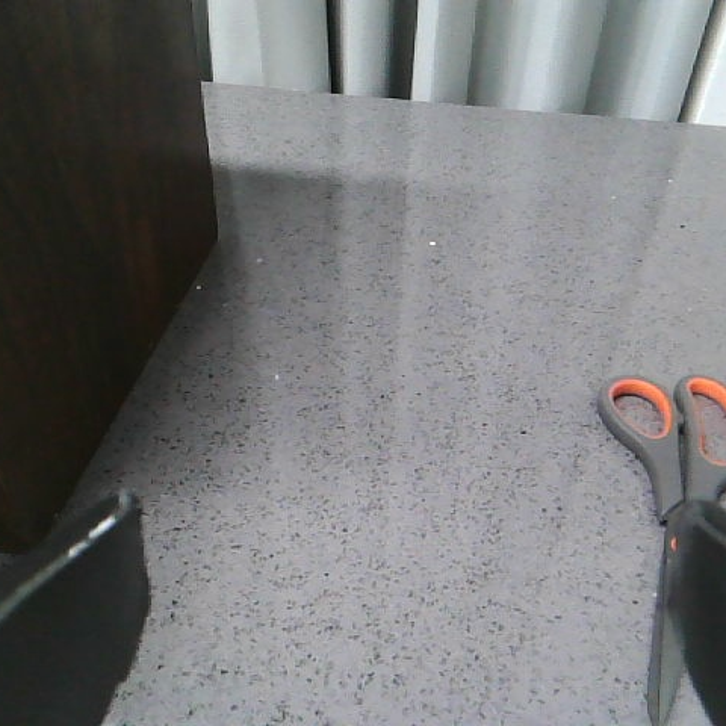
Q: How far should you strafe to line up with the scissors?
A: right 129mm
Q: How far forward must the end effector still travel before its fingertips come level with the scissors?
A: 211mm
